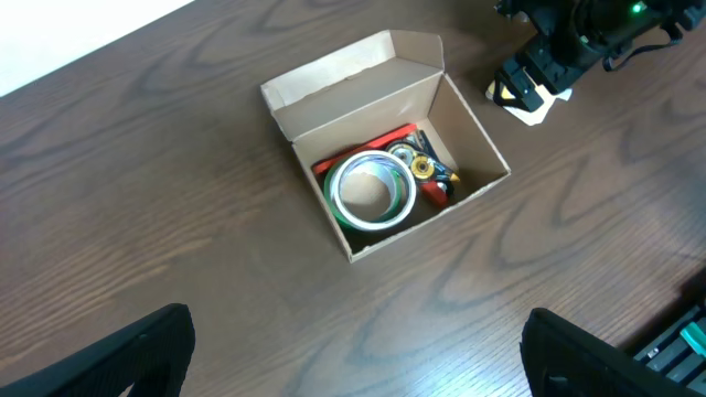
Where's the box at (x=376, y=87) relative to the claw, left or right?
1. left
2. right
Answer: 2
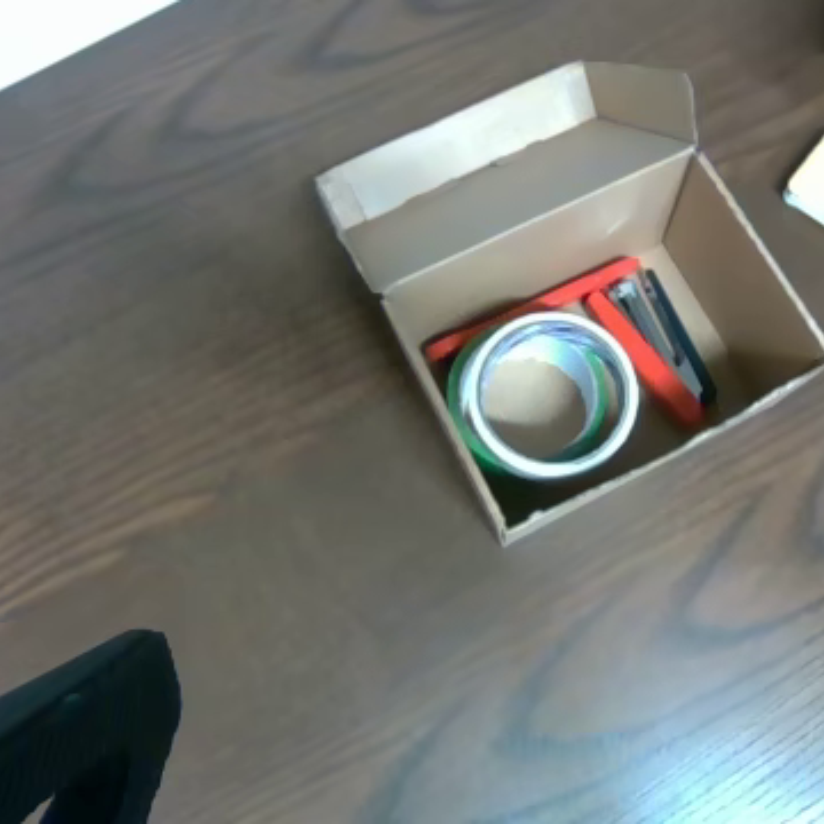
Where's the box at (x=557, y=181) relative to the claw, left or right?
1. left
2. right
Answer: 2
